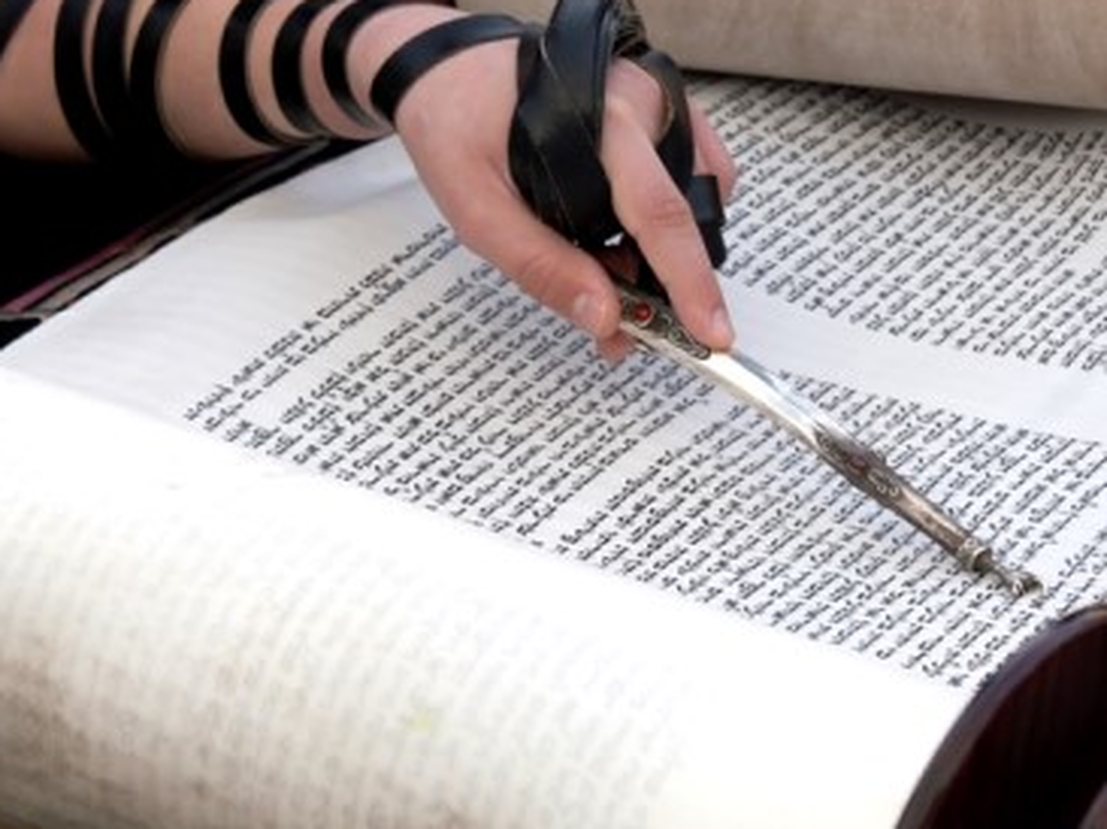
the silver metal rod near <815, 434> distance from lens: 135.7 cm
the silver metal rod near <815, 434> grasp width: 1.1 cm
